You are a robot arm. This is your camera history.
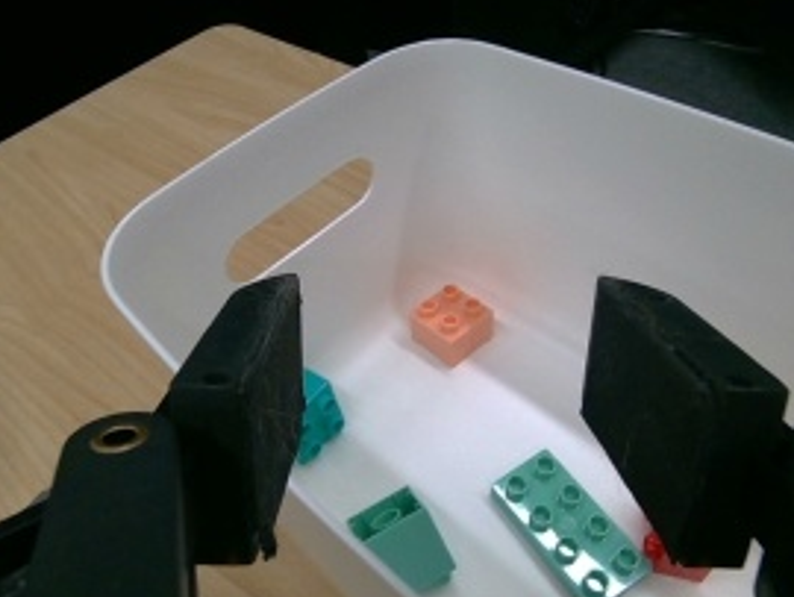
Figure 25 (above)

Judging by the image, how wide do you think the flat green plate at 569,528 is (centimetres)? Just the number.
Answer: 3.3
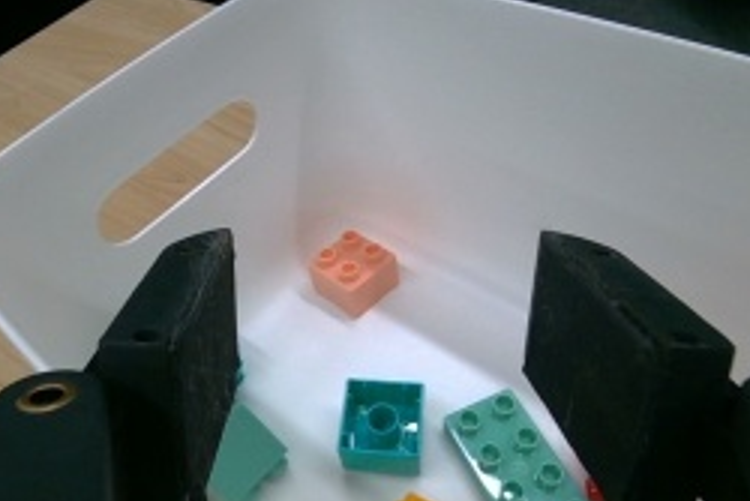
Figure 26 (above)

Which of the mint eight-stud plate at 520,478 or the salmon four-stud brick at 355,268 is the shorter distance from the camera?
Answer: mint eight-stud plate
